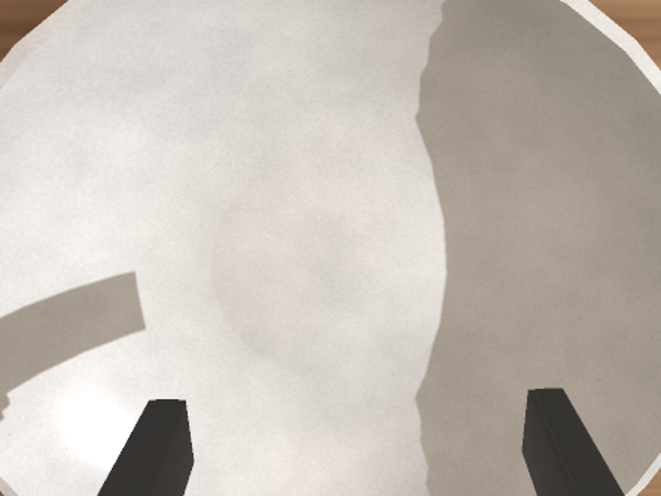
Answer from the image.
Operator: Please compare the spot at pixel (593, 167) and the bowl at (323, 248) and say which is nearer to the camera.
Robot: the spot at pixel (593, 167)
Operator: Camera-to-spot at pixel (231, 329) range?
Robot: 206 millimetres
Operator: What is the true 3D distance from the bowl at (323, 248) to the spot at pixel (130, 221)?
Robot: 55 millimetres
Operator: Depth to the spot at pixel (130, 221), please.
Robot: 183 millimetres
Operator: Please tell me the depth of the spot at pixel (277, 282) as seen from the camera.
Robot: 198 millimetres
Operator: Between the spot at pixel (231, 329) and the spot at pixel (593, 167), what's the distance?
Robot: 119 millimetres
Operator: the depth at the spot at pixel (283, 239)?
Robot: 192 millimetres
